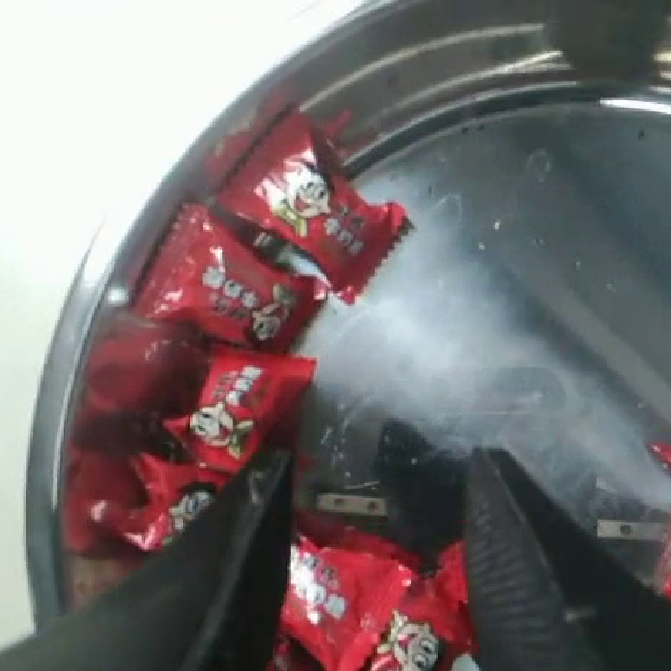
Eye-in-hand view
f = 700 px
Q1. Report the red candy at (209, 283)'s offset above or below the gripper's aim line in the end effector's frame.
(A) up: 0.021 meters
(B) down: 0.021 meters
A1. A

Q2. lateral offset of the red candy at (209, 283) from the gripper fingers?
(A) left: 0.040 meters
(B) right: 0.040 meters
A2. A

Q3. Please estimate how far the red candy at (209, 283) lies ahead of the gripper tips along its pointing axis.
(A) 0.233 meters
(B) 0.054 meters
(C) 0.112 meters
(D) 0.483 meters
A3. B

